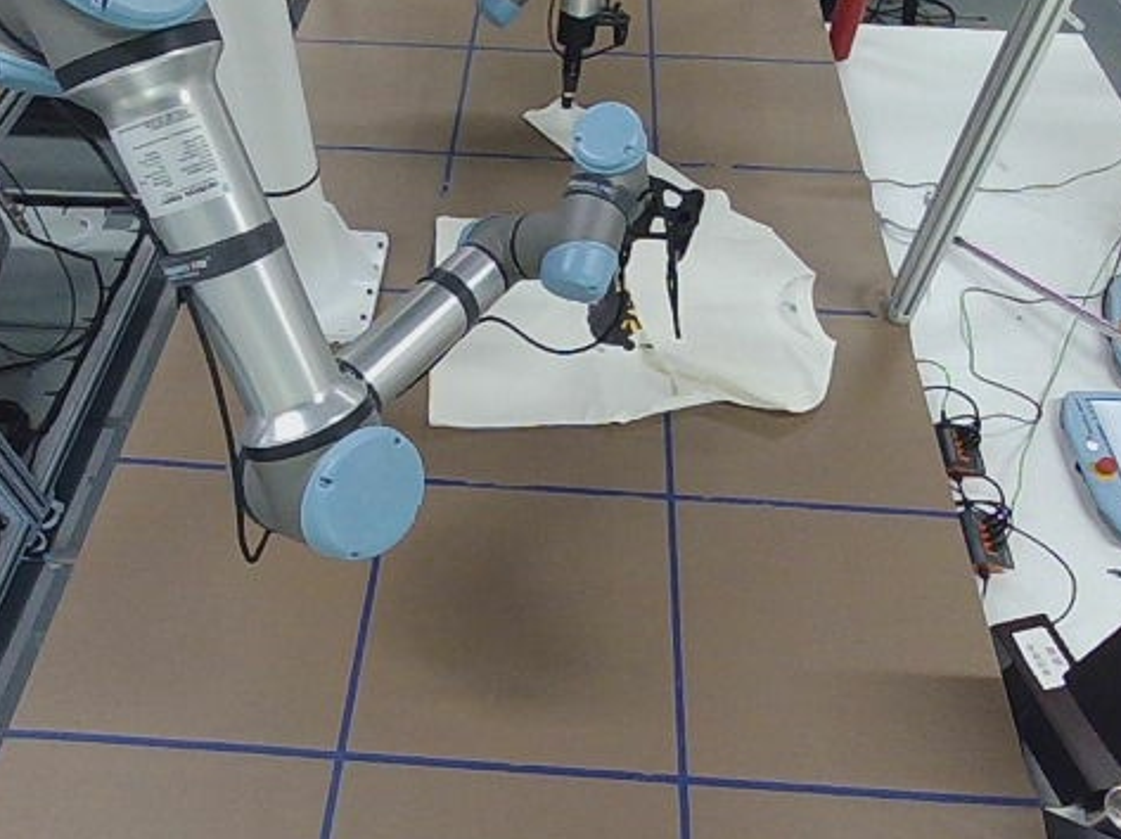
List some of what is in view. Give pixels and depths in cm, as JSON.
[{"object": "black aluminium frame rail", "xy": [91, 321], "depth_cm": 245.4}, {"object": "black orange connector module", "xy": [961, 446], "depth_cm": 137.9}, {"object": "black labelled box", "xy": [1072, 752], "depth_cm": 107.5}]
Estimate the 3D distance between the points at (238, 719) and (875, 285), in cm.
121.7
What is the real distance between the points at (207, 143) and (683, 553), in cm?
79.0
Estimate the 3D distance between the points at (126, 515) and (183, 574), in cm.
13.8
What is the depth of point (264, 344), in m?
0.677
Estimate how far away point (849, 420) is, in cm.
132.1
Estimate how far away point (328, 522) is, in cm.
70.7
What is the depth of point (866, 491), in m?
1.248
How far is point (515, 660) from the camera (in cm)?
109.3
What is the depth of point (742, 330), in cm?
141.3
